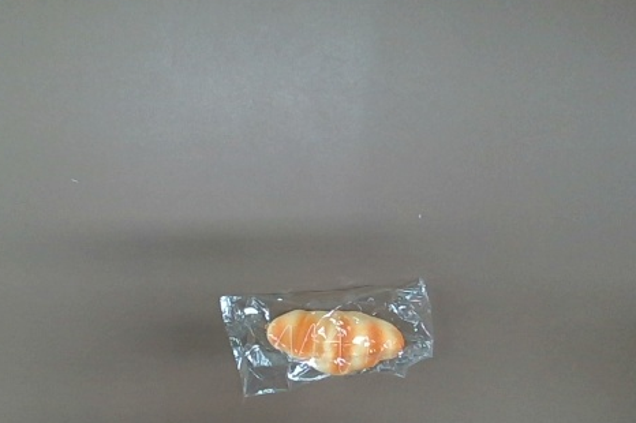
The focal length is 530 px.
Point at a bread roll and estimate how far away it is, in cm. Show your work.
Pixel: (333, 337)
Edge pixels: (270, 342), (404, 342)
Size in pixels = 404 - 270 = 134 px
True size: about 12.9 cm
Distance = focal length * true size / size in pixels = 530 * 12.9 / 134 = 51.0 cm
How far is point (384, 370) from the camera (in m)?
0.54
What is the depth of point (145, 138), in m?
0.50
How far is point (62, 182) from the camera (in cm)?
51.0
